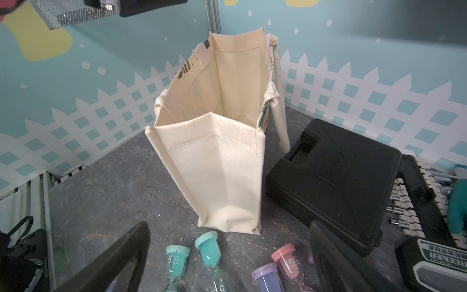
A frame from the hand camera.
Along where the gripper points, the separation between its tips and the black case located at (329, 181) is 7 in.
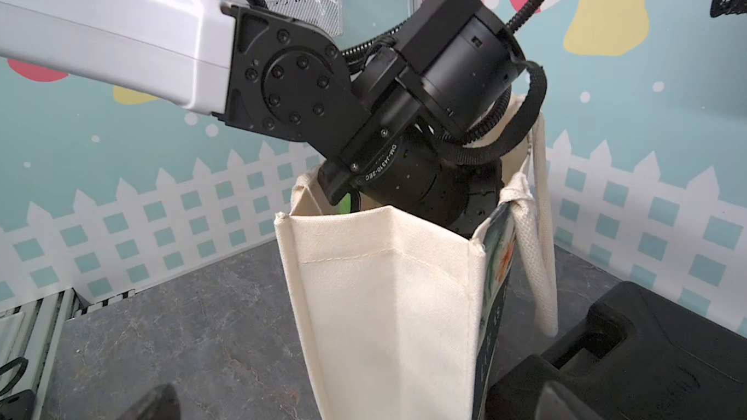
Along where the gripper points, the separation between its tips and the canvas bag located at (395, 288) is 5 in.
